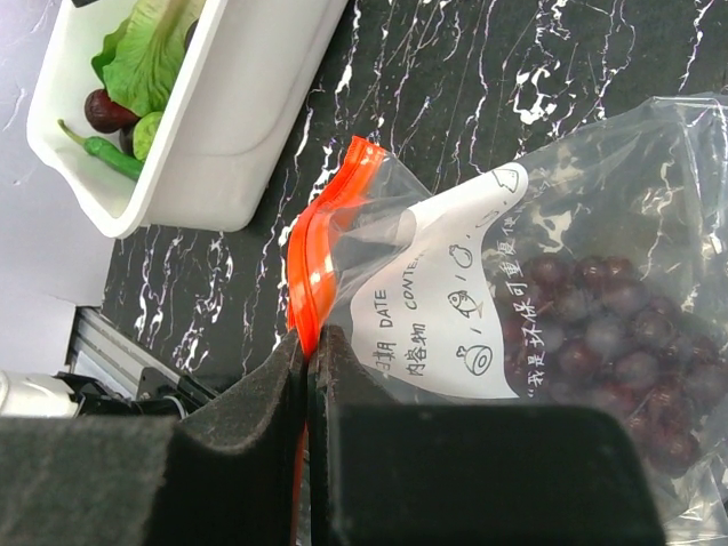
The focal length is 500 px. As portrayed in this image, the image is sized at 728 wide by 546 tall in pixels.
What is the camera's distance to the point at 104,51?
54.8 centimetres

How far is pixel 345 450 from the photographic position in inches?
1.47

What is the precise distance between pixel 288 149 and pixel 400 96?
0.135 metres

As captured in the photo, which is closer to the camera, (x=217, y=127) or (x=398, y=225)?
(x=398, y=225)

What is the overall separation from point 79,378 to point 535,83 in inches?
18.80

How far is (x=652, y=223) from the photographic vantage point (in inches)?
11.99

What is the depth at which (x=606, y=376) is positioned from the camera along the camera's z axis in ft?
0.943

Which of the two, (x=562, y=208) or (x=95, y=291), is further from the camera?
(x=95, y=291)

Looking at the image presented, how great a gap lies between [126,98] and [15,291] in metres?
0.340

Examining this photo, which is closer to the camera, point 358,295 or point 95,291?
point 358,295

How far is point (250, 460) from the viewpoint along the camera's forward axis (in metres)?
0.058

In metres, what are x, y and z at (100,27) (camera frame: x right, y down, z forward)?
(-0.306, -0.284, 0.556)

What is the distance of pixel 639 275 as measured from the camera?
300mm

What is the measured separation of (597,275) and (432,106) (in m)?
0.192

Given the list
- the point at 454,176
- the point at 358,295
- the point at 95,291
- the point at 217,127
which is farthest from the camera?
the point at 95,291

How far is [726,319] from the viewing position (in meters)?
0.280

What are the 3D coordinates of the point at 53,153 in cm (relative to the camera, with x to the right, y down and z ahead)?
(-33.8, -13.0, 51.8)

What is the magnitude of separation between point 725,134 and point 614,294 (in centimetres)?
10.8

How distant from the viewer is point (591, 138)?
1.083 feet

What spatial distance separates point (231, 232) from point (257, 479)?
47.9cm

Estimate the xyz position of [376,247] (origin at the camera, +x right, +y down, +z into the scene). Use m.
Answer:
(0.004, -0.008, 0.152)

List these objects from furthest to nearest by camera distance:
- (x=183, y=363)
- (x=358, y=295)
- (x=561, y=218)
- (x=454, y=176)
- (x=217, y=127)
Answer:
(x=183, y=363) → (x=217, y=127) → (x=454, y=176) → (x=561, y=218) → (x=358, y=295)

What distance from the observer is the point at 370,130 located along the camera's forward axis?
0.443 metres
